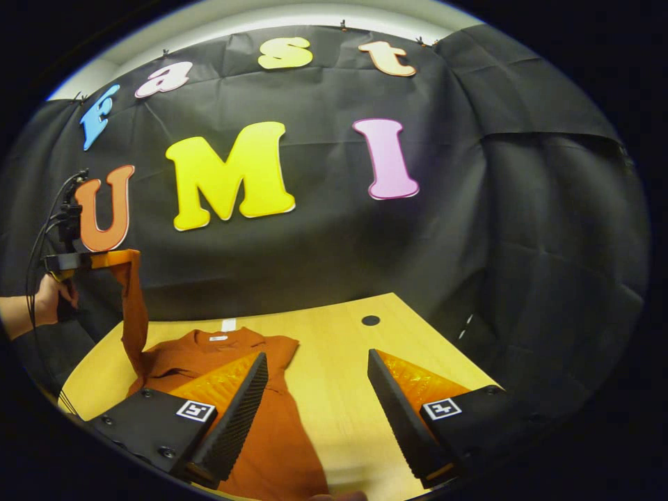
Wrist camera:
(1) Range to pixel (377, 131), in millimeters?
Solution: 594 millimeters
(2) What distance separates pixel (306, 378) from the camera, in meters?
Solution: 0.382 meters
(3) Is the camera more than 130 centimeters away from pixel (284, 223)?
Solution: no
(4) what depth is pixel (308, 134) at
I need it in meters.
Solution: 0.560 meters
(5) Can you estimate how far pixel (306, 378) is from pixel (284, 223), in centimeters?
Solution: 44.2 centimeters
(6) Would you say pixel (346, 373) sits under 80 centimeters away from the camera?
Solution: yes
